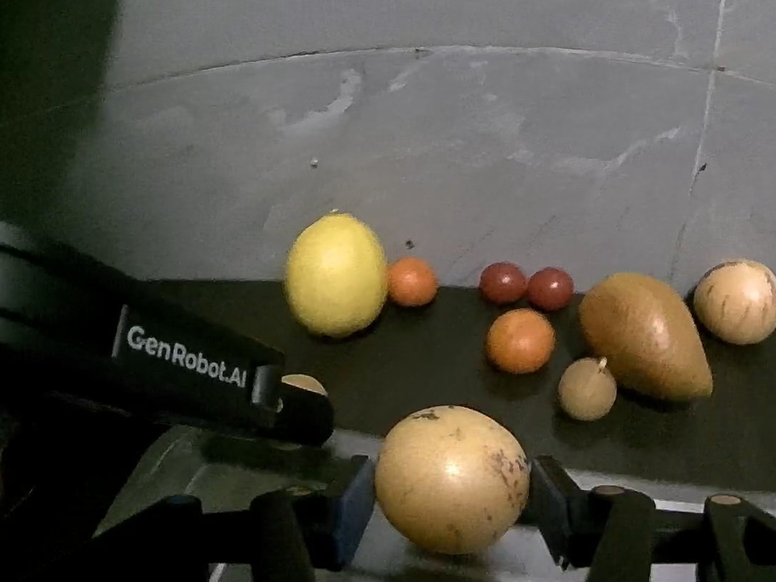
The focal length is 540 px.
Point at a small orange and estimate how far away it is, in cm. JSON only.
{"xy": [412, 283], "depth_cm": 28.1}
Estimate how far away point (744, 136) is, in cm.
22.7
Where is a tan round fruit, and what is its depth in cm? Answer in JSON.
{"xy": [452, 474], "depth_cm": 13.3}
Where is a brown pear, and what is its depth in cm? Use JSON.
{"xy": [635, 322], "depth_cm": 21.8}
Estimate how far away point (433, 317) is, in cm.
29.0
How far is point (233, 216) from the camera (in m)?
0.296
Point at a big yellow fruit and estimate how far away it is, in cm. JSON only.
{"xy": [336, 264], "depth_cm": 25.0}
